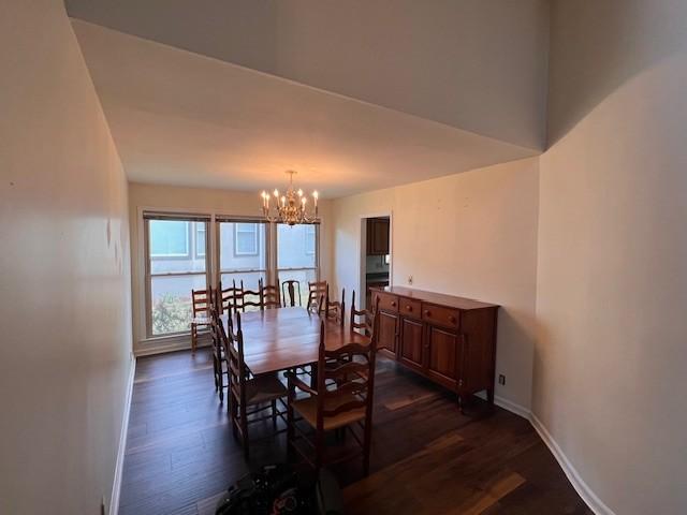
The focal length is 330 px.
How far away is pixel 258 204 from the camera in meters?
5.42

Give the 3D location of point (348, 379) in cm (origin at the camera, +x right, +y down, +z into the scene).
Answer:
(5, 114, 312)

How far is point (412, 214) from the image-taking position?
4492mm

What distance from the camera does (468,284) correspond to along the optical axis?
369 cm

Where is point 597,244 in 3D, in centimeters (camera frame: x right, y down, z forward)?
(165, -9, 216)

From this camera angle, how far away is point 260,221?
216 inches

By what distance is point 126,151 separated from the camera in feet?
9.65

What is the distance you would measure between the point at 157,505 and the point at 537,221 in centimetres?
358

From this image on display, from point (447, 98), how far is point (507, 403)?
2883mm

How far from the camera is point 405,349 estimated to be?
3887 millimetres

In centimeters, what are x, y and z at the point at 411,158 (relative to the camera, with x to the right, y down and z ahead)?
(64, -93, 312)

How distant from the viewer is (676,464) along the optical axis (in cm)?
161

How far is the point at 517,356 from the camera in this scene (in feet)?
10.5

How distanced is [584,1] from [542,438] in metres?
3.40

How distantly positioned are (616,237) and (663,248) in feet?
1.06

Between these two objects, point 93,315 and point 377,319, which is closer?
point 93,315

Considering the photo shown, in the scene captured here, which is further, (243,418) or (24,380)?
(243,418)

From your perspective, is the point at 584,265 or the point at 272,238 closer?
the point at 584,265

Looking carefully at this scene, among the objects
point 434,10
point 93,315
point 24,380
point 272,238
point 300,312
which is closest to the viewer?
point 24,380

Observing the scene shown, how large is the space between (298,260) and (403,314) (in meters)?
2.65

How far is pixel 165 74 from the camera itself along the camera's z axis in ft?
5.26

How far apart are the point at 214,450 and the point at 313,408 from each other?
914 millimetres

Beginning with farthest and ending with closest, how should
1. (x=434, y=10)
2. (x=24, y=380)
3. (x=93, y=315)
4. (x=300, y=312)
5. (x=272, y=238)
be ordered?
(x=272, y=238) → (x=300, y=312) → (x=434, y=10) → (x=93, y=315) → (x=24, y=380)
